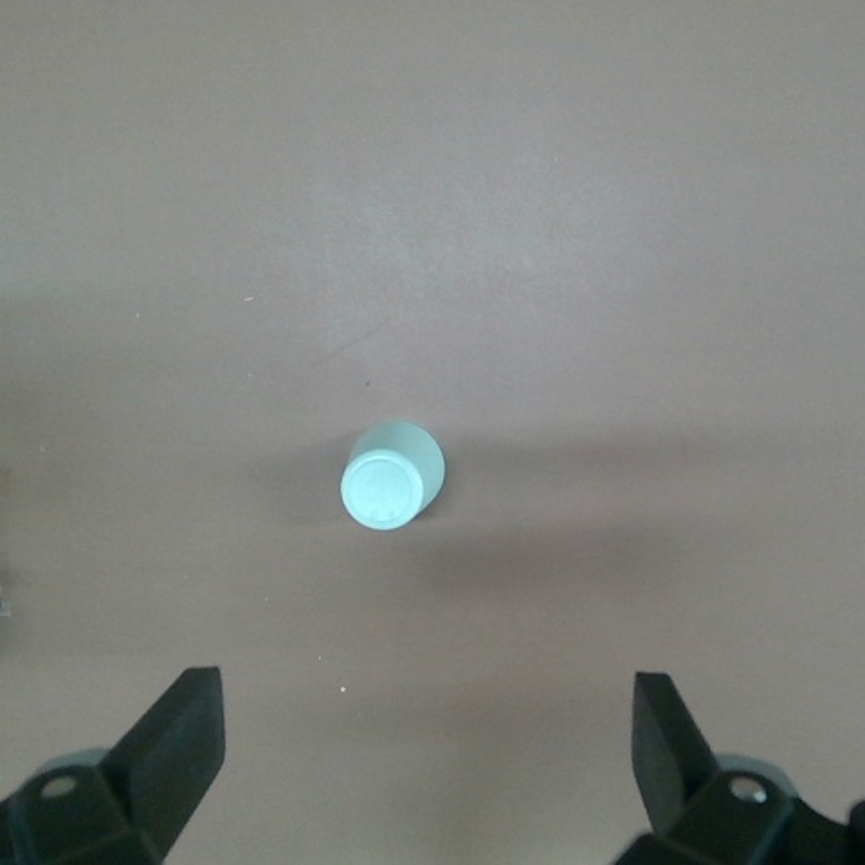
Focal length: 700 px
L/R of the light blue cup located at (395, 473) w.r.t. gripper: left
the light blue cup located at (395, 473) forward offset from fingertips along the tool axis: 0.31 m
